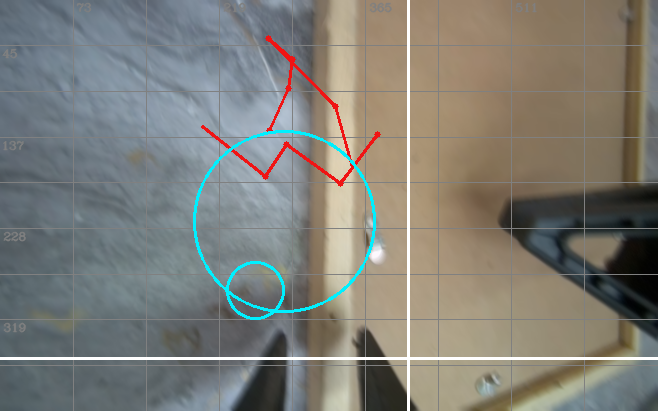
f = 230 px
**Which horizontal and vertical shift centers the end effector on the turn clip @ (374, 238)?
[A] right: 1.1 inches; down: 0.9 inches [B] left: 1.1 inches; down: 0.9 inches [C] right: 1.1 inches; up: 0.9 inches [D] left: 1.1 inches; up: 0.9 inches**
[C]

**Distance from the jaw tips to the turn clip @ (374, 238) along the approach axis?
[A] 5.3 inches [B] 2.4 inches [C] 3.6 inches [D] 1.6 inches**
[D]

